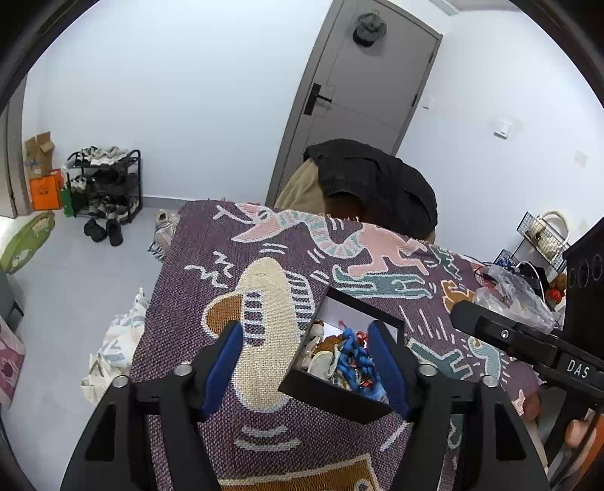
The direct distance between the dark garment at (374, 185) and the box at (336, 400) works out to 62.7 centimetres.
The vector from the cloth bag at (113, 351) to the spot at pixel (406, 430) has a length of 46.4 centimetres.
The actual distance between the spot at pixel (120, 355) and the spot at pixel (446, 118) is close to 185.1 centimetres.
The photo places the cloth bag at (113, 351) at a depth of 28.5 centimetres.
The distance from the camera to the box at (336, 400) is 18.3 centimetres.
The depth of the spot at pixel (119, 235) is 116.3 centimetres.
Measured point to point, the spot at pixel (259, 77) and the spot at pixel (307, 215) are 130.2 centimetres apart.
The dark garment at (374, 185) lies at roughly 66.1 centimetres from the camera.
